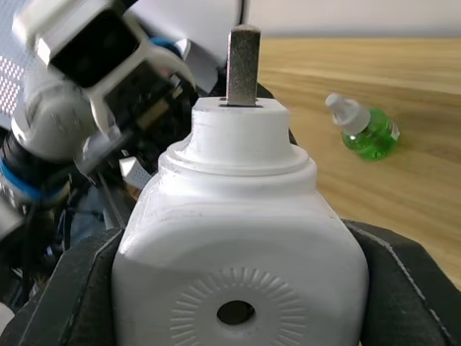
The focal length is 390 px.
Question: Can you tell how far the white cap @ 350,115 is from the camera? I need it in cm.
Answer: The camera is 34.0 centimetres from the white cap @ 350,115.

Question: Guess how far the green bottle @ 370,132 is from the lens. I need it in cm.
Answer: About 35.2 centimetres from the camera.

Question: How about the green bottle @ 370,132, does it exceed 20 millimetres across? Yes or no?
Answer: yes

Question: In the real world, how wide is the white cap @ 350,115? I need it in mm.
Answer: 26 millimetres wide.

